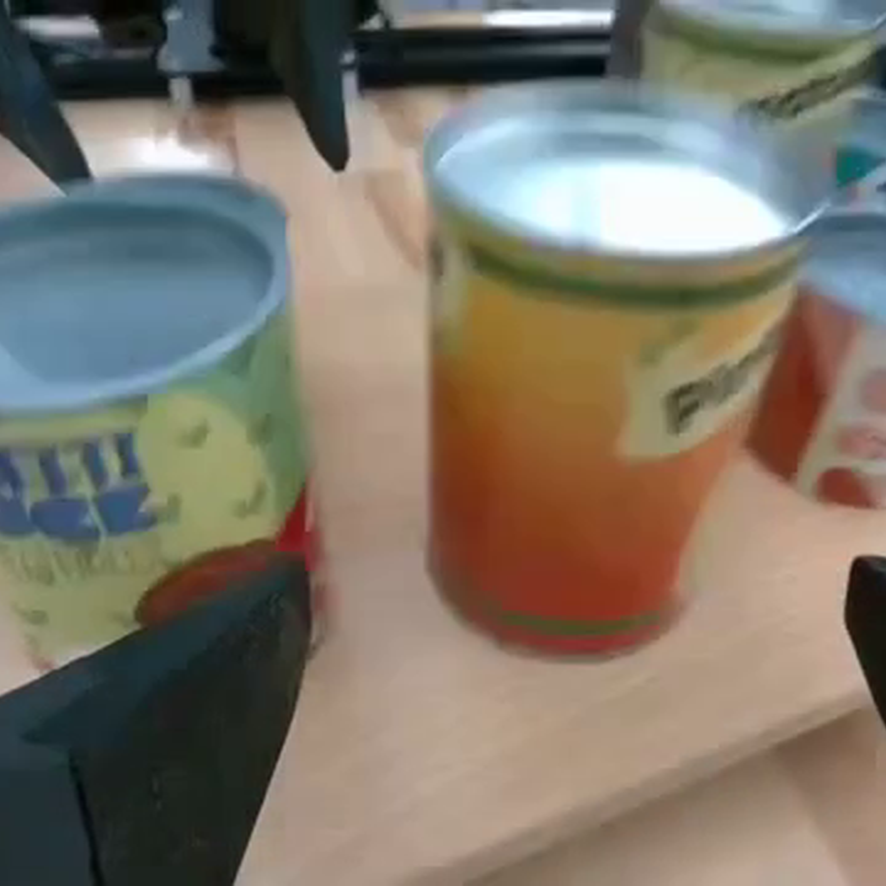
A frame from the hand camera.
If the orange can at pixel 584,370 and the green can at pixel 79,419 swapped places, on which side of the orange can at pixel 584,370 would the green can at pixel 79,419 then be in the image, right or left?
right
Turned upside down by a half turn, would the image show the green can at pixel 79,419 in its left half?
no
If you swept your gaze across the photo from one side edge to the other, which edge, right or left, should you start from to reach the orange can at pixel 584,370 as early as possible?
right
